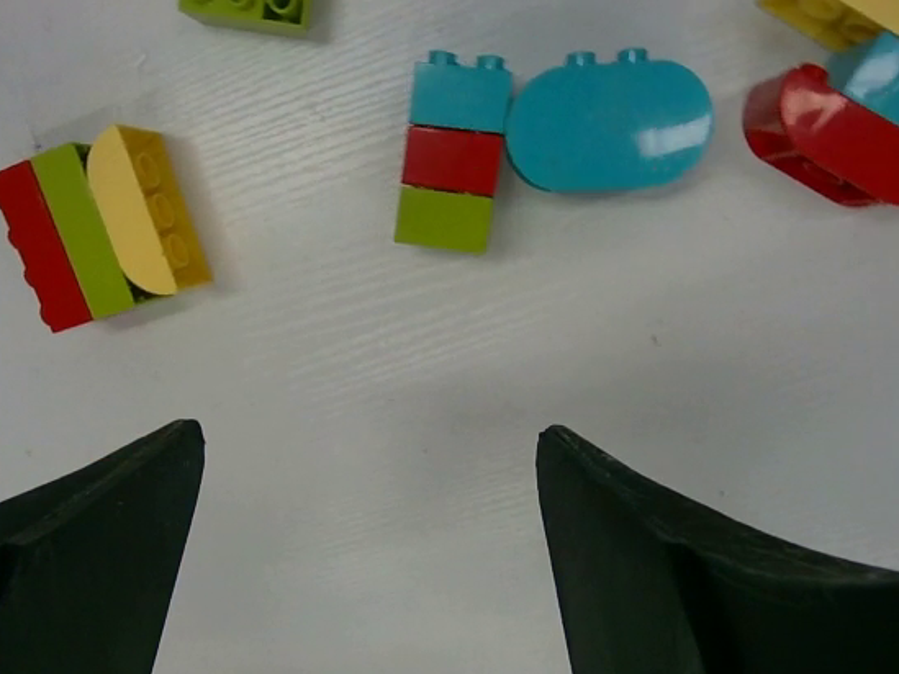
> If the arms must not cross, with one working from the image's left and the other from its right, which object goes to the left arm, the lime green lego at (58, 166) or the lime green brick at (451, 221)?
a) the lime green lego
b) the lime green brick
a
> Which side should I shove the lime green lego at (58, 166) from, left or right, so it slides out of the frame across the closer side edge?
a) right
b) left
a
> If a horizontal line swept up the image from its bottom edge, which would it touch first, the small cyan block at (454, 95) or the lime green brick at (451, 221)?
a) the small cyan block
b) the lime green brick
b
